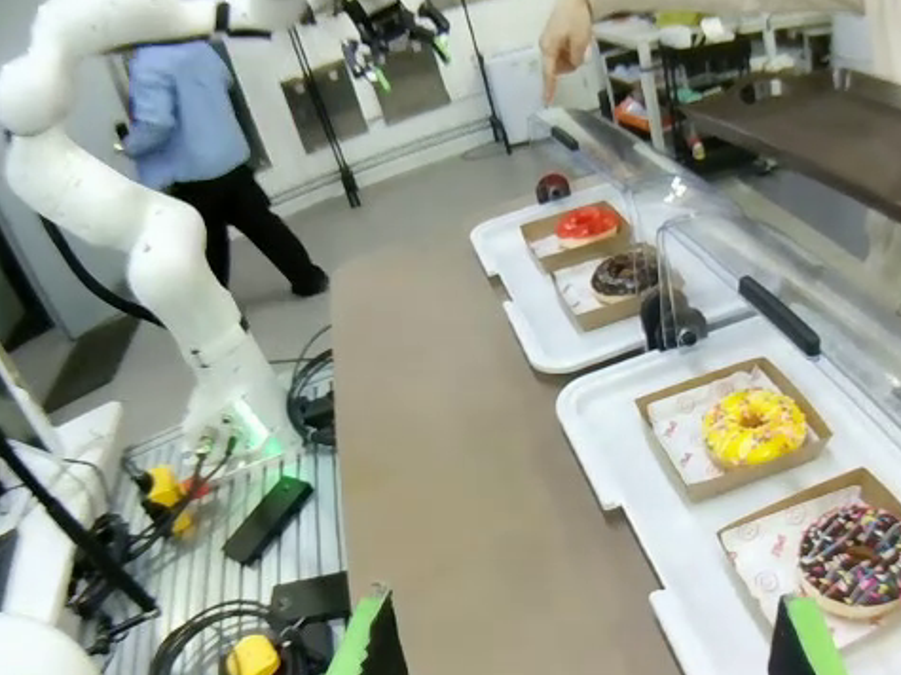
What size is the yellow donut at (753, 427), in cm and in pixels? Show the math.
Actual size ≈ 9.2 cm
Edge pixels: (705, 442), (801, 410)
Size in pixels = √((801 - 705)² + (442 - 410)²) = 101 px
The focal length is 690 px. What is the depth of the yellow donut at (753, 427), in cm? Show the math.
Depth = focal length · actual size / size in pixels = 690 · 9.2 / 101 = 62.9 cm
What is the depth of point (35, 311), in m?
3.713
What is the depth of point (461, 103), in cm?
382.9
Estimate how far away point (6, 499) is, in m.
0.998
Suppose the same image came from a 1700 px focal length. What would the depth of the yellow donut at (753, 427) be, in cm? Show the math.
Depth = focal length · actual size / size in pixels = 1700 · 9.2 / 101 = 154.9 cm
